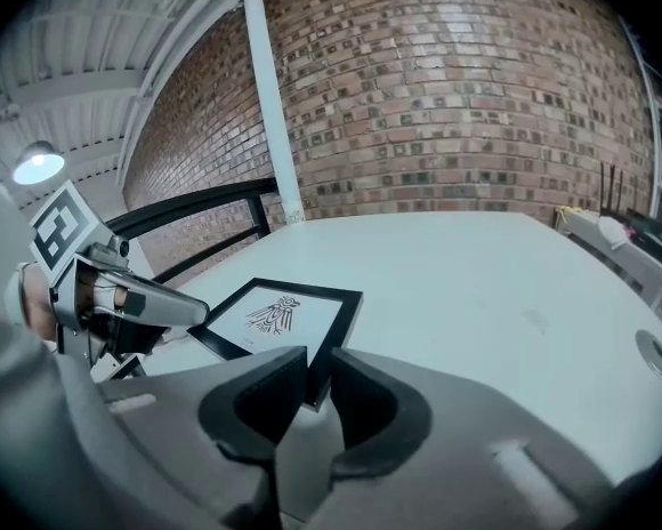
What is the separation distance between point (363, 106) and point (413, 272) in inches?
30.00

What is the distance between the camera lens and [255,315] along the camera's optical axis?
15.8 centimetres

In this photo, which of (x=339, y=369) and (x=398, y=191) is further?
(x=398, y=191)

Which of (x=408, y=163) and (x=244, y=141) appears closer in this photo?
(x=408, y=163)

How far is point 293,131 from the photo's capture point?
0.719m

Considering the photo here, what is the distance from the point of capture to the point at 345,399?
8.4cm

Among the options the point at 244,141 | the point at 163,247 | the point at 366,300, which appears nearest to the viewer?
the point at 366,300

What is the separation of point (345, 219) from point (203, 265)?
1849mm

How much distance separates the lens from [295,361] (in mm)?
88

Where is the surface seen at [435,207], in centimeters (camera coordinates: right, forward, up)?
(45.5, 67.2, 24.7)

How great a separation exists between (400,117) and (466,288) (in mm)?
739

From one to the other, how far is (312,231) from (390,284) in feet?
1.058

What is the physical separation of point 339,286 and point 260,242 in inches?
13.36

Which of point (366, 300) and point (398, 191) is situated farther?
point (398, 191)

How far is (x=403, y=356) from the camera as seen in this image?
0.118 metres

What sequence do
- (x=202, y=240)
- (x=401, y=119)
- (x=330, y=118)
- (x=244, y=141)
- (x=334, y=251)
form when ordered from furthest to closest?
(x=202, y=240)
(x=244, y=141)
(x=330, y=118)
(x=401, y=119)
(x=334, y=251)

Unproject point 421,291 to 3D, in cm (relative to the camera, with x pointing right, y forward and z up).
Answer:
(10.1, 18.1, -3.0)

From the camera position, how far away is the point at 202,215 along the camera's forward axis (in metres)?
1.285

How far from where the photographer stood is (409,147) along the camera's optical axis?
0.598m

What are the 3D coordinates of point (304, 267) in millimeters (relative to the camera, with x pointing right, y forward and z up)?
(-44, 280, -5)

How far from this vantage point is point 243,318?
0.156 meters

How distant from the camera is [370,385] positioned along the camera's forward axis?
0.220 feet

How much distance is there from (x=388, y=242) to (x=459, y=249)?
0.406 ft
